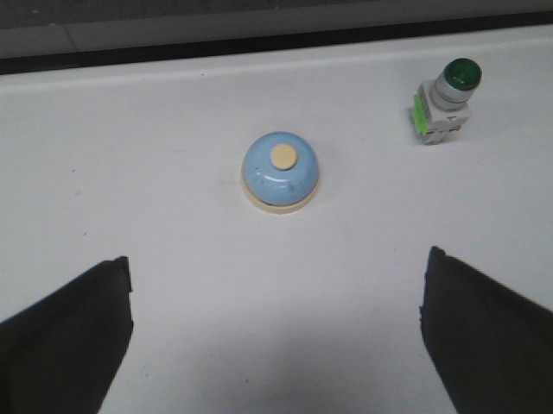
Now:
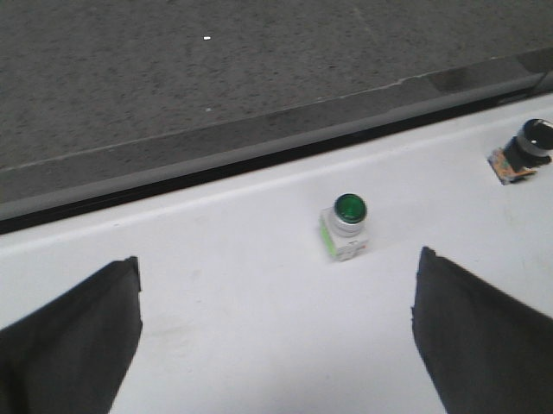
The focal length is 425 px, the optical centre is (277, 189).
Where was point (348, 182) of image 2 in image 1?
hidden
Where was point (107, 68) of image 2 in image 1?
out of view
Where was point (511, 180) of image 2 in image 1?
out of view
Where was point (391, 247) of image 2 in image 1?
[484, 141]
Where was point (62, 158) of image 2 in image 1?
out of view
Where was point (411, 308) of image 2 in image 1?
[496, 202]
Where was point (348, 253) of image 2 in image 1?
[440, 132]
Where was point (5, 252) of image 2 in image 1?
[95, 81]
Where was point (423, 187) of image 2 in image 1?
[528, 87]
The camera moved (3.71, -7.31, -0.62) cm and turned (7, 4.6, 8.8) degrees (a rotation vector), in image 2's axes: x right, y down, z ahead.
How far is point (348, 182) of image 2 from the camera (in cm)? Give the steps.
In image 1: hidden, so can't triangulate
Estimated depth: about 41.3 cm
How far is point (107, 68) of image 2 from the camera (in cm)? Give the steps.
In image 1: out of view, so can't triangulate
Estimated depth: about 34.0 cm
